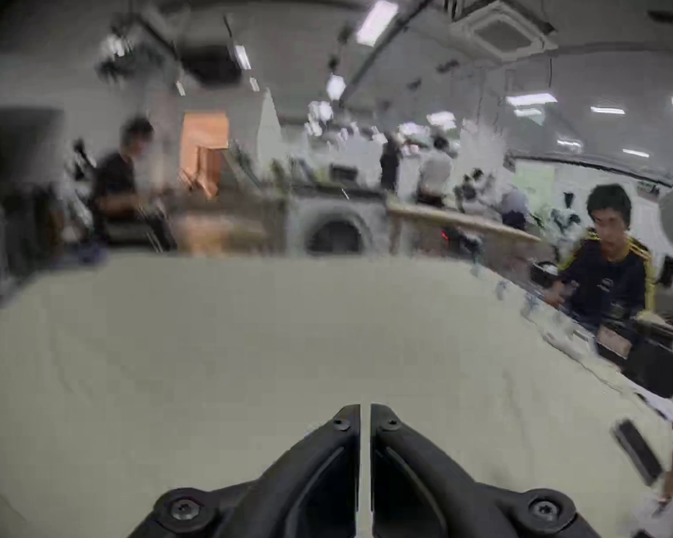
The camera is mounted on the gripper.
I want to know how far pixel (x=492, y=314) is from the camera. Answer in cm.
65.1 centimetres
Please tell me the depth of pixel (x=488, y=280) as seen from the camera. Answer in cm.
95.8 centimetres
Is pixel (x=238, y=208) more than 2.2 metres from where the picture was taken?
No
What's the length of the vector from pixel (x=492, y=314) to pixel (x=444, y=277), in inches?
11.5 inches
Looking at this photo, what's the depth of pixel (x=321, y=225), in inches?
59.0 inches
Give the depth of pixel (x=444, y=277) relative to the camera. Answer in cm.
92.0 centimetres
